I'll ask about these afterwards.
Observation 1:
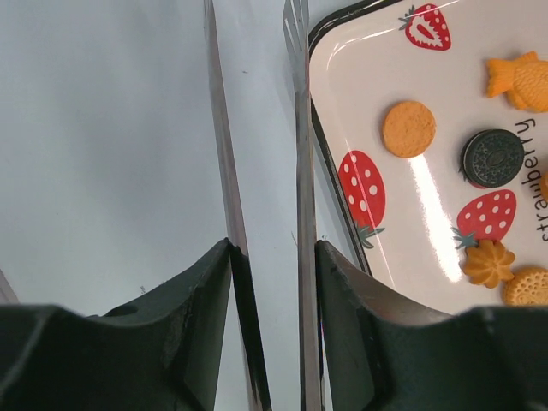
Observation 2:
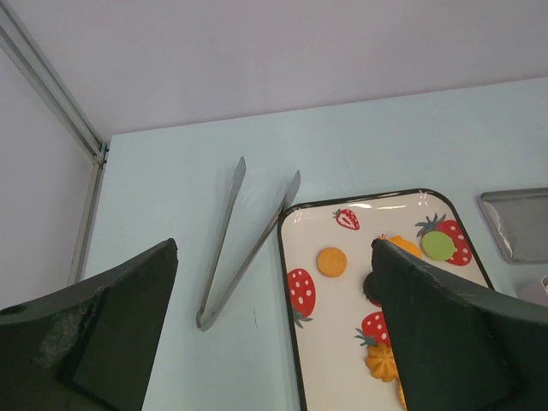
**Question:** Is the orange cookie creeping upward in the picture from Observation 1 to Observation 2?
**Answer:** no

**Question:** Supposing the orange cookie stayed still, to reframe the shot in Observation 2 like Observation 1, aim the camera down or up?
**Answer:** down

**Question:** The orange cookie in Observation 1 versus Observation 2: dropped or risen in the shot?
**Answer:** risen

